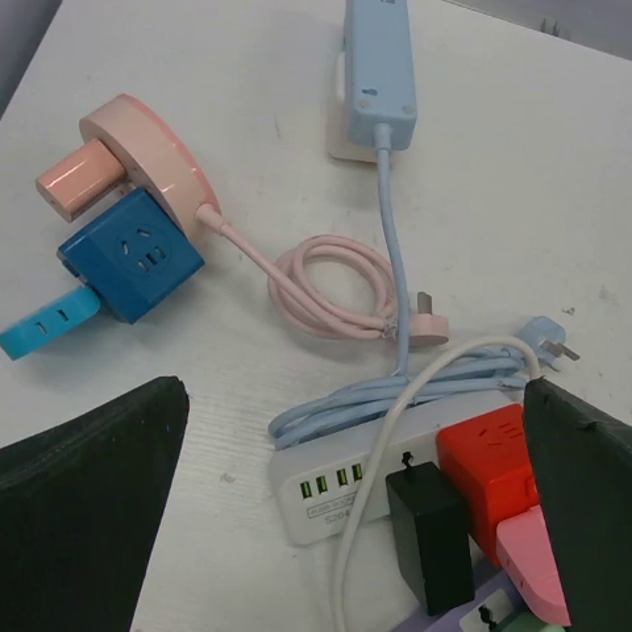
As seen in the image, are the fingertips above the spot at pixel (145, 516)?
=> yes
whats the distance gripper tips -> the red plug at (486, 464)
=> approximately 17.7 cm
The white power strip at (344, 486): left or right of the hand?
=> left
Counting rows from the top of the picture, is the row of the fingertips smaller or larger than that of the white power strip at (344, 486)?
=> smaller
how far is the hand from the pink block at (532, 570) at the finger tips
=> approximately 17.4 cm
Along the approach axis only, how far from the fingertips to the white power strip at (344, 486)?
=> approximately 5.5 cm
